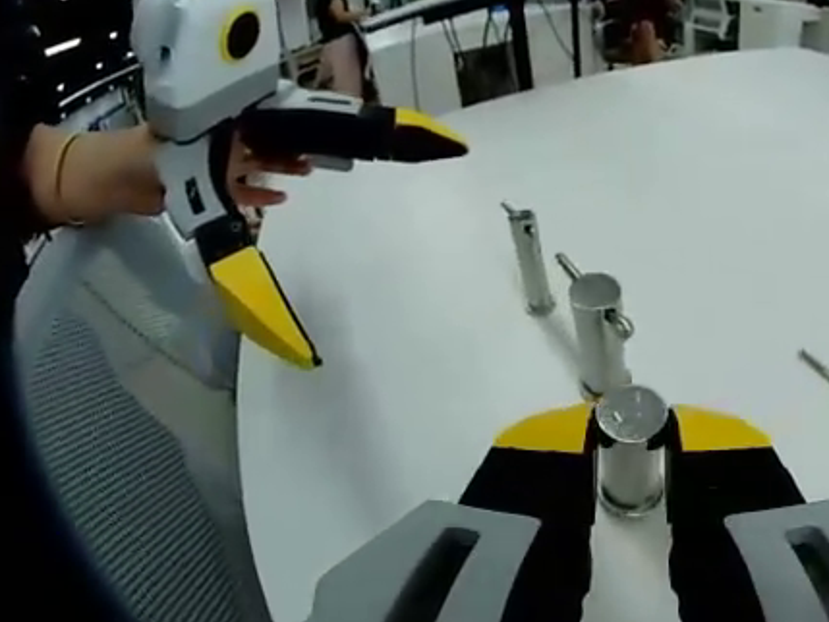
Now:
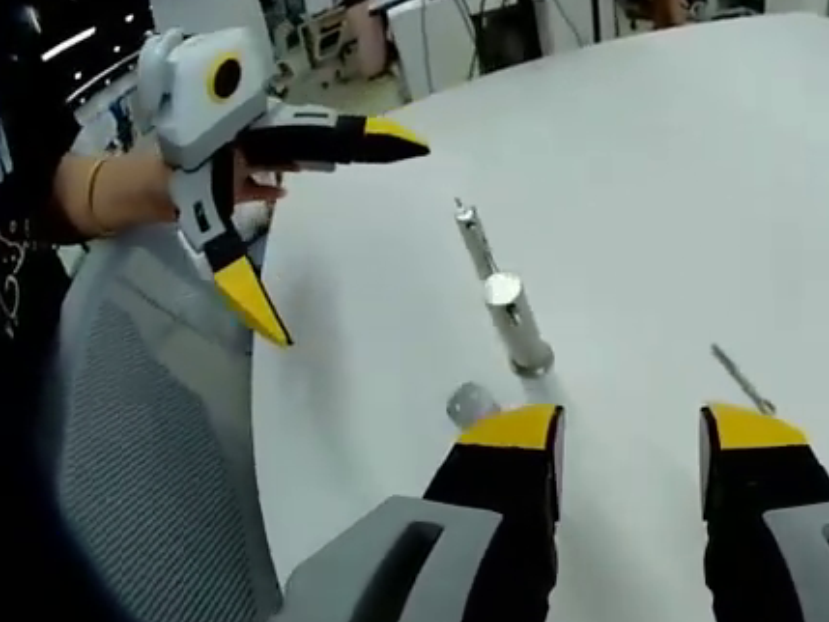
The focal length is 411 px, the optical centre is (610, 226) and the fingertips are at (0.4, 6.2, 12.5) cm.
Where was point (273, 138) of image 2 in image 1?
[282, 123]
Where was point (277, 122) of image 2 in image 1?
[289, 105]
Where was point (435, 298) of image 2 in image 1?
[467, 319]
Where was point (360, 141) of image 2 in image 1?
[387, 135]
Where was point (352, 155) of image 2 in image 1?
[376, 151]
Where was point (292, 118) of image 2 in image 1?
[307, 102]
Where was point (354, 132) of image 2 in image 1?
[381, 123]
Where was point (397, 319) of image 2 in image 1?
[420, 342]
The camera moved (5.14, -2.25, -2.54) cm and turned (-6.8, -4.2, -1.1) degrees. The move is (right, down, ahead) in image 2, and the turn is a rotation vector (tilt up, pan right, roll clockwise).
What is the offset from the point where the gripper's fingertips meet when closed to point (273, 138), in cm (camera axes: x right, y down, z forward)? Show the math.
Match in image 1: (282, 123)
Lens distortion: large, but it mostly cancels out here
Corrected for the turn = (282, 123) rotated by (6.8, 4.2, 1.1) degrees = (320, 70)
Shift in y = 70 - 138 = -68 px
Pixels from centre = 70 - 226 = -156 px
Depth = (focal length × move down - pixels from centre × move ahead) / shift = (411 × (-2.25) - (-156) × (-2.54)) / (-68) = (-924.75 - 396.24) / (-68) = -1320.99 / (-68) = 19.4 cm
Right of the camera ≈ -21.8 cm
Down from the camera ≈ -5.7 cm
From the fingertips = (right, down, depth) - fingertips = (-21.8, -5.7, 19.4) - (0.4, 6.2, 12.5) = (-22.2, -11.9, 6.9) cm
Is that point where the fingertips would close? no
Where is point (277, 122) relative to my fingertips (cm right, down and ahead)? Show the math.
Match in image 1: (289, 105)
Lens distortion: large, but it mostly cancels out here
Corrected for the turn = (289, 105) rotated by (6.8, 4.2, 1.1) degrees = (325, 52)
Shift in y = 52 - 122 = -70 px
Pixels from centre = 52 - 226 = -174 px
Depth = (focal length × move down - pixels from centre × move ahead) / shift = (411 × (-2.25) - (-174) × (-2.54)) / (-70) = (-924.75 - 441.96) / (-70) = -1366.71 / (-70) = 19.5 cm
Right of the camera ≈ -21.7 cm
Down from the camera ≈ -6.8 cm
From the fingertips = (right, down, depth) - fingertips = (-21.7, -6.8, 19.5) - (0.4, 6.2, 12.5) = (-22.1, -13.0, 7.0) cm
Is that point where the fingertips would close? no
